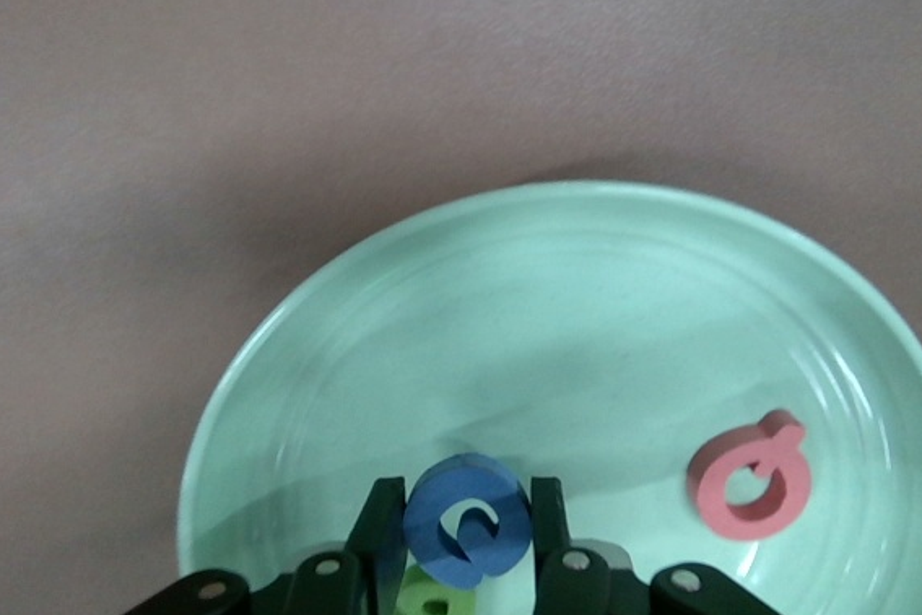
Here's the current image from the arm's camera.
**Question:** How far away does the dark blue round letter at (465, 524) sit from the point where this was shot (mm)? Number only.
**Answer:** 145

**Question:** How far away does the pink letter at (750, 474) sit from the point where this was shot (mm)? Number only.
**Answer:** 178

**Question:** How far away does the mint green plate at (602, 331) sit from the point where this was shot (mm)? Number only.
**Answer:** 166

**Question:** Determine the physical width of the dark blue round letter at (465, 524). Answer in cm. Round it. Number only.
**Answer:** 3

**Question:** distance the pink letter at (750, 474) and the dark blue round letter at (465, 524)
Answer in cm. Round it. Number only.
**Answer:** 9

